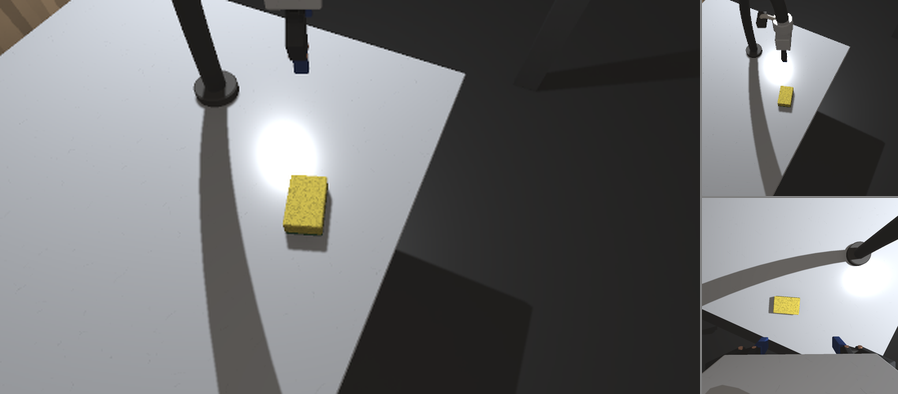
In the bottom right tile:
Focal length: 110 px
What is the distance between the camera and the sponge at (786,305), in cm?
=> 43.1 cm
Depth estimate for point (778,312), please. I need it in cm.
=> 43.3 cm
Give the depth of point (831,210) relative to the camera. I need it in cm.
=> 44.6 cm
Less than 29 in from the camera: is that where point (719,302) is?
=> yep
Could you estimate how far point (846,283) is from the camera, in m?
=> 0.455 m
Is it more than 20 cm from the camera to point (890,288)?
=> yep
